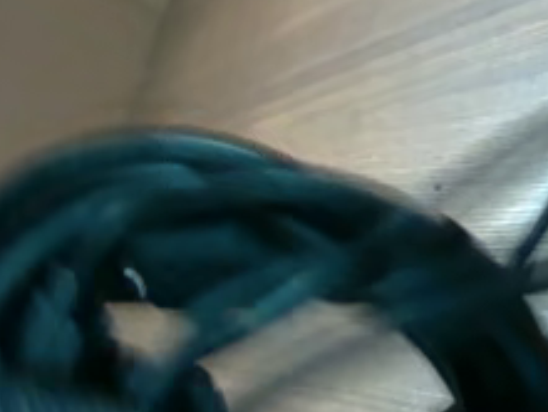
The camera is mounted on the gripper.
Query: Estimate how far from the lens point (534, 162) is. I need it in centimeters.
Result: 33.8
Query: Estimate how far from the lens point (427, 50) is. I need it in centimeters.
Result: 44.2
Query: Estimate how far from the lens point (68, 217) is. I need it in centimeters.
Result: 10.5
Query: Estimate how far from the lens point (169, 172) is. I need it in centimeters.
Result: 10.2
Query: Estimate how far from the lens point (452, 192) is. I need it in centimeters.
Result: 38.1
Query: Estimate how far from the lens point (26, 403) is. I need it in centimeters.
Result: 9.8
